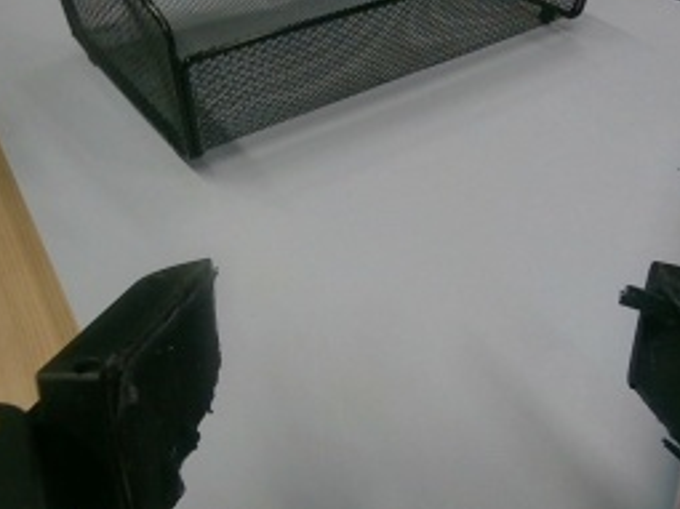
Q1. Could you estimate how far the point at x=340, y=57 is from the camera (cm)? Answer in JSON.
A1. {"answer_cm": 31}

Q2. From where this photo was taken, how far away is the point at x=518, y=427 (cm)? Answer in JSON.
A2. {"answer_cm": 20}

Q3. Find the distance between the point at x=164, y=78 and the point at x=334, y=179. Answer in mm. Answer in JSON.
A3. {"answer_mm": 93}

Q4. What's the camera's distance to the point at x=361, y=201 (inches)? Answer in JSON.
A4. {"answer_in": 11}

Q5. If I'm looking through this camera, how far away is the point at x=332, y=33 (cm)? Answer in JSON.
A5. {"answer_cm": 30}

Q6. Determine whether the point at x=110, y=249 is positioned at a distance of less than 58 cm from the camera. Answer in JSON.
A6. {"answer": true}

